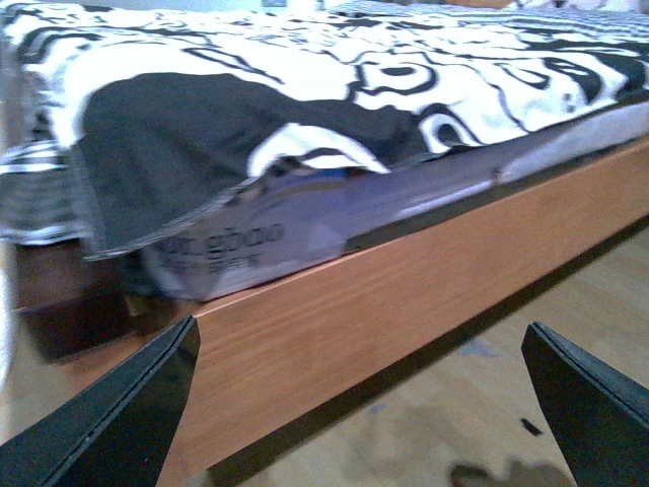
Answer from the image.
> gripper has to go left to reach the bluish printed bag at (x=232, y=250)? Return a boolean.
true
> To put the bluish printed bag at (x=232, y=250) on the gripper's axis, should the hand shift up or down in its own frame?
down
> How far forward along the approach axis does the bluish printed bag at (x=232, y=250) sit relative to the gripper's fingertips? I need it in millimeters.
around 148 mm
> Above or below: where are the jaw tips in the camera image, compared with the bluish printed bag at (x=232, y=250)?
below
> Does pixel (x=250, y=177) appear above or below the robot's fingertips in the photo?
above
